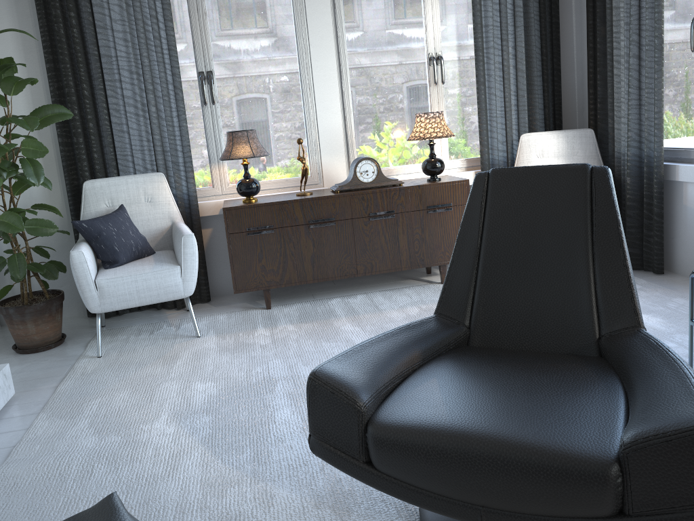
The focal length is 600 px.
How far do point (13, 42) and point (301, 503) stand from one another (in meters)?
3.06

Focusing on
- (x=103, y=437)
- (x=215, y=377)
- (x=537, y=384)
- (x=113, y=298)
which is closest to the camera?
(x=537, y=384)

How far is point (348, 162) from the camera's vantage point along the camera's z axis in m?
3.80

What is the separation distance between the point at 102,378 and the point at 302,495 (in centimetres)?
136

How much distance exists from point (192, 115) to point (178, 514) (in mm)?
2525

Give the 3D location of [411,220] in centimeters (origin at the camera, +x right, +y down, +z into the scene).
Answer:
(37, -9, 342)

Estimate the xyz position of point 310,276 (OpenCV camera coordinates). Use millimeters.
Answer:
(-204, 225, 3371)

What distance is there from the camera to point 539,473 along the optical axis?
111 centimetres

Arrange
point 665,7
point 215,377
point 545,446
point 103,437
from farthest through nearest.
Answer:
1. point 665,7
2. point 215,377
3. point 103,437
4. point 545,446

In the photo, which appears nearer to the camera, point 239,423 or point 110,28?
point 239,423

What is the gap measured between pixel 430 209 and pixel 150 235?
159cm

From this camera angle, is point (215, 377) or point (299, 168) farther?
point (299, 168)

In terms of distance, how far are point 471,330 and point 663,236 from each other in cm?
225

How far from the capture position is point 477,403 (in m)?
1.30

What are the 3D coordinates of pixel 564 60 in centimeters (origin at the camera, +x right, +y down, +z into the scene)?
(142, -115, 394)

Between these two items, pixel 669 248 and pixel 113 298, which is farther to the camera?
pixel 669 248

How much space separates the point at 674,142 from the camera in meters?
3.31

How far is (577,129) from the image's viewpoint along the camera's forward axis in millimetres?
3638

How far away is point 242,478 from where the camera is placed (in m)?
1.75

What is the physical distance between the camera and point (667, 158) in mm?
3349

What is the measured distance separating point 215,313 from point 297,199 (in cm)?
81

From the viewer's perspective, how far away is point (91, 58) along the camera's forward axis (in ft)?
10.9

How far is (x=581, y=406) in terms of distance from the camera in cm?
125
